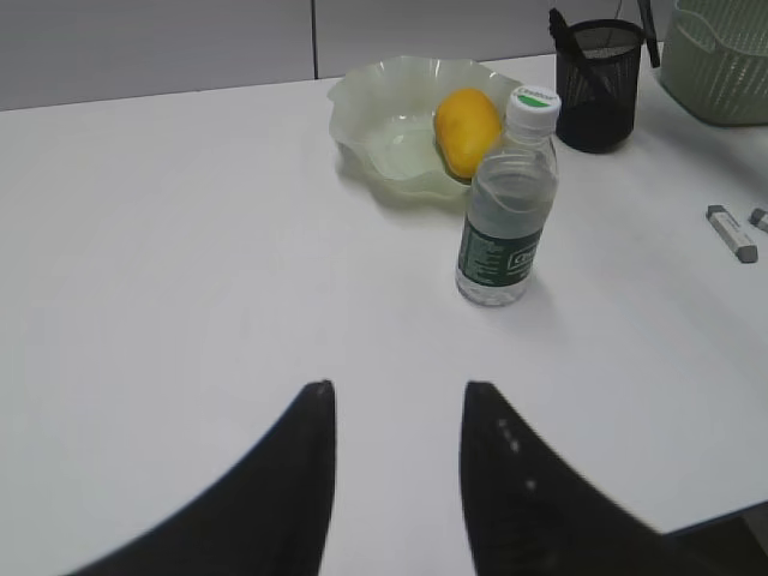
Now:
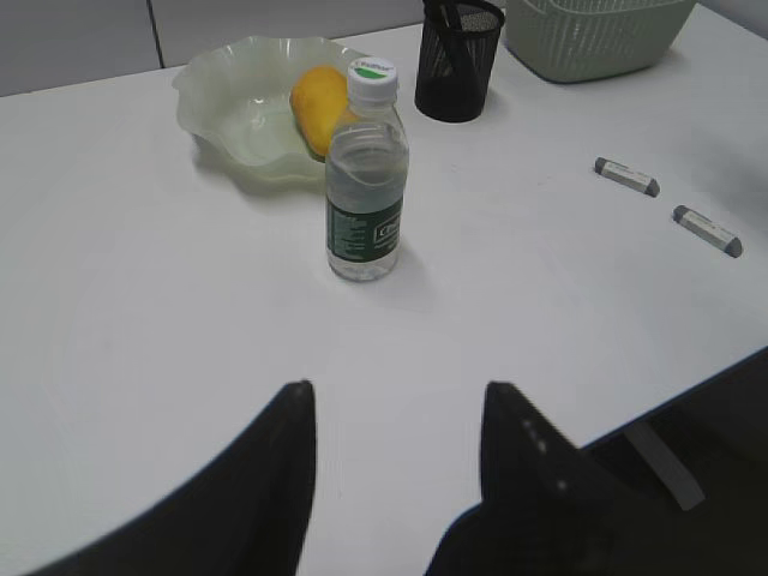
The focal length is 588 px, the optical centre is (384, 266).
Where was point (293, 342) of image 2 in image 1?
[414, 356]
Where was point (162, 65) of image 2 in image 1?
[316, 76]
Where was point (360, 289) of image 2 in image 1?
[485, 314]
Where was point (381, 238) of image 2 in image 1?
[515, 265]
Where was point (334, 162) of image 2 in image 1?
[480, 185]
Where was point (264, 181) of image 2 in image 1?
[400, 195]
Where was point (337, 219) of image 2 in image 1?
[474, 241]
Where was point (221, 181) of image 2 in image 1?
[360, 191]
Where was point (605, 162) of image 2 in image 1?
[763, 214]
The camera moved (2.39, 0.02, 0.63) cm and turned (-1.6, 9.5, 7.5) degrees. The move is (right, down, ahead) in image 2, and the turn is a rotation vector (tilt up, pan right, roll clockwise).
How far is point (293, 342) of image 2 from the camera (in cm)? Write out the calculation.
Match in image 1: (414, 356)
Lens distortion: small
With the camera's turn undone = (414, 356) rotated by (1.6, -9.5, -7.5) degrees = (327, 341)
Parallax in x = 327 - 293 = 34 px
Pixels from centre = 327 - 384 = -57 px
Depth = (focal length * move right - pixels from centre * move ahead) / parallax = (588 * 2.39 - (-57) * 0.63) / 34 = (1405.32 - (-35.91)) / 34 = 1441.23 / 34 = 42.4 cm
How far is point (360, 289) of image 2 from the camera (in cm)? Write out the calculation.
Match in image 1: (485, 314)
Lens distortion: small
With the camera's turn undone = (485, 314) rotated by (1.6, -9.5, -7.5) degrees = (391, 290)
Parallax in x = 391 - 360 = 31 px
Pixels from centre = 391 - 384 = 7 px
Depth = (focal length * move right - pixels from centre * move ahead) / parallax = (588 * 2.39 - 7 * 0.63) / 31 = (1405.32 - 4.41) / 31 = 1400.91 / 31 = 45.2 cm
